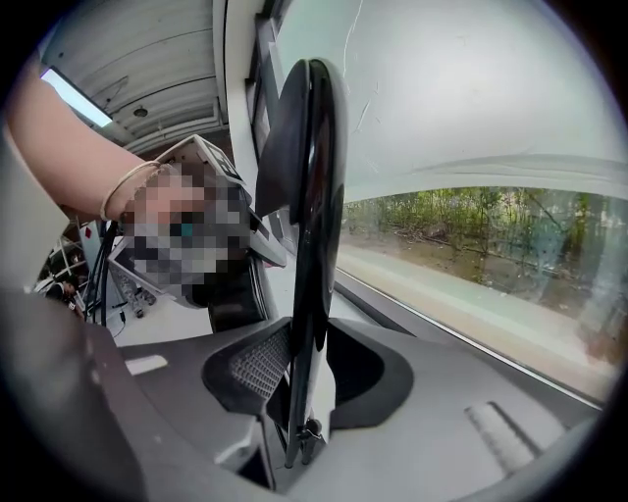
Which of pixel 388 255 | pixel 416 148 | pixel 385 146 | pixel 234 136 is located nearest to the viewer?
pixel 416 148

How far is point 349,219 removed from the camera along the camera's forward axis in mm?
598

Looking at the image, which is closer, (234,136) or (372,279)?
(372,279)

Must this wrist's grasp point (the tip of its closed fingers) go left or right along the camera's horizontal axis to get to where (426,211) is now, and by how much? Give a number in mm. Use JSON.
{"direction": "right", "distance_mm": 278}

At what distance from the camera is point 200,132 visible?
1734 millimetres

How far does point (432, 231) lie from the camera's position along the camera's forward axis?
0.31m

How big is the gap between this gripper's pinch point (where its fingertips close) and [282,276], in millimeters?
777

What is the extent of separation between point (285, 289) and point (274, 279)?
15.5 centimetres

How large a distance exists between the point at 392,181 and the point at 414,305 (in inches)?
13.47

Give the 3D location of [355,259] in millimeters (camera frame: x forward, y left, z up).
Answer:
(651, -193, -46)

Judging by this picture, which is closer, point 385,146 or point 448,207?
point 448,207

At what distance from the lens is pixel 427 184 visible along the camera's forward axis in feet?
0.82

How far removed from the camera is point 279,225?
163.8 cm

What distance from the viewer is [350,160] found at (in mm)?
428

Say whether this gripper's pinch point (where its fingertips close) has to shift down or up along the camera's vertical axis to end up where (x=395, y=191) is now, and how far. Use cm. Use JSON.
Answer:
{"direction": "up", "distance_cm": 19.4}

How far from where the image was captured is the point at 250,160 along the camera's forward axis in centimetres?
139.1

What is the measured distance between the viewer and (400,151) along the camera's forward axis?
274 mm

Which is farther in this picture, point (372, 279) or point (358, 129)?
point (372, 279)

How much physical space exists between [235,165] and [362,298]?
167.1 cm

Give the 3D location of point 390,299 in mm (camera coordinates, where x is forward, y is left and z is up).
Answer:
(422, -241, -158)

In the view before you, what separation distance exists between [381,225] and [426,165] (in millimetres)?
244

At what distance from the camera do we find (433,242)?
1.033 feet

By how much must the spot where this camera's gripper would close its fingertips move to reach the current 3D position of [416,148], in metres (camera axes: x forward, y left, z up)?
(0.134, -0.225, 0.264)

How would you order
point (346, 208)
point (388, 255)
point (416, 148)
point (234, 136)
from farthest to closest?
point (234, 136), point (346, 208), point (388, 255), point (416, 148)

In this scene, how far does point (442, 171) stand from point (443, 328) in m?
0.35

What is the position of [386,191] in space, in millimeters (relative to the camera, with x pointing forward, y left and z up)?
(354, -192, 150)

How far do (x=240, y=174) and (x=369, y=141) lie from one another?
1.47m
